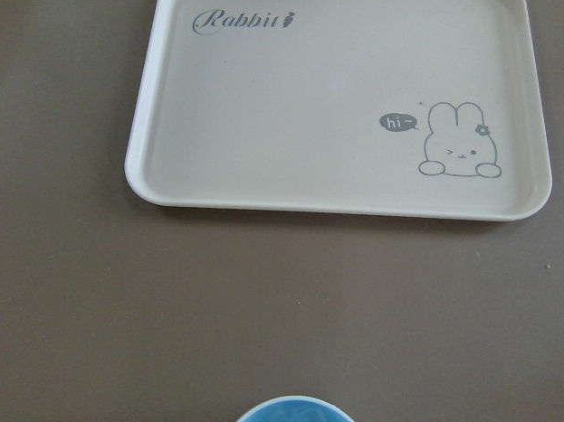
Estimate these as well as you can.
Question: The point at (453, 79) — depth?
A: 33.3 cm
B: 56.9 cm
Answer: A: 33.3 cm

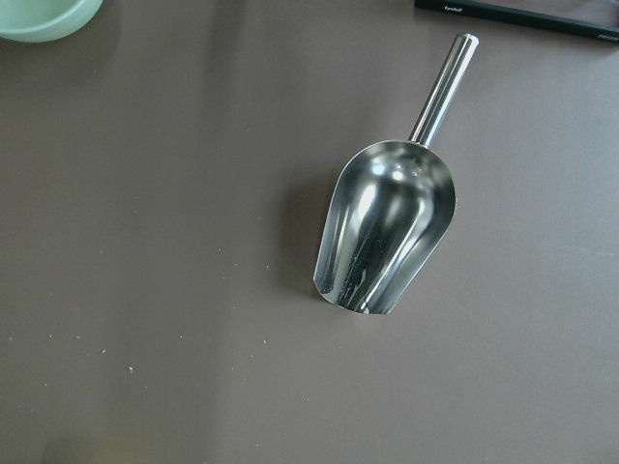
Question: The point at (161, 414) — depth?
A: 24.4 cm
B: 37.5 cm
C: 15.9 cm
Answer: B: 37.5 cm

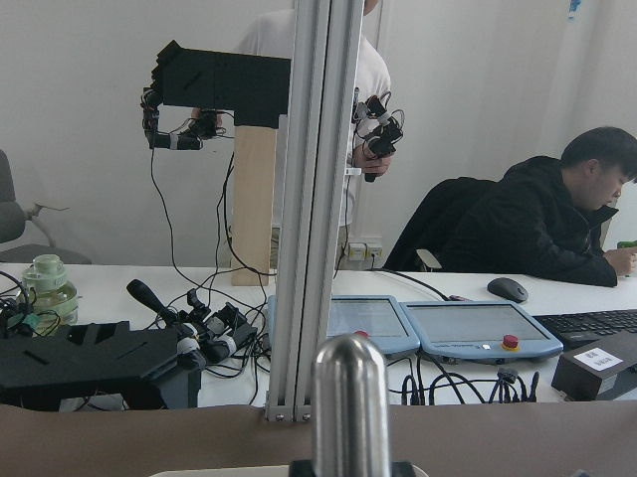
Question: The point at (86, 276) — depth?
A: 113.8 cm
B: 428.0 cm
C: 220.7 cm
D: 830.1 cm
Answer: A: 113.8 cm

